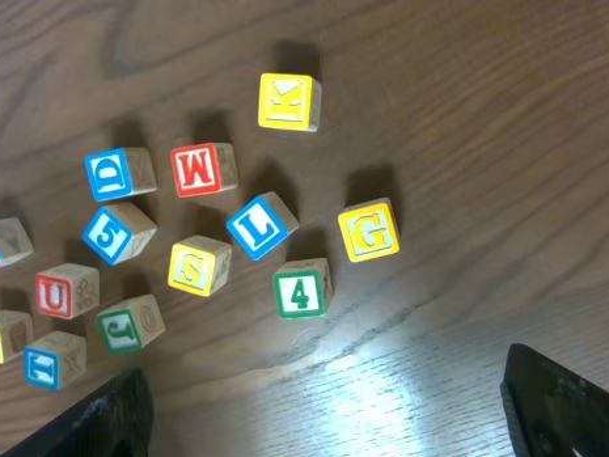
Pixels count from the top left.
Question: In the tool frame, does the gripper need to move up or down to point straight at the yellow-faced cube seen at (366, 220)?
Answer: Down.

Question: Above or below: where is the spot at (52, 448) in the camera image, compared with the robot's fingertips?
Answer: Below.

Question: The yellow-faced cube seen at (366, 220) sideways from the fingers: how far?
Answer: 29 millimeters right.

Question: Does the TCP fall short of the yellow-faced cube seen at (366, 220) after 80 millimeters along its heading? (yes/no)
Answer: Yes.

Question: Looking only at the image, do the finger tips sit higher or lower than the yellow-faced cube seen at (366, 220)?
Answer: Lower.

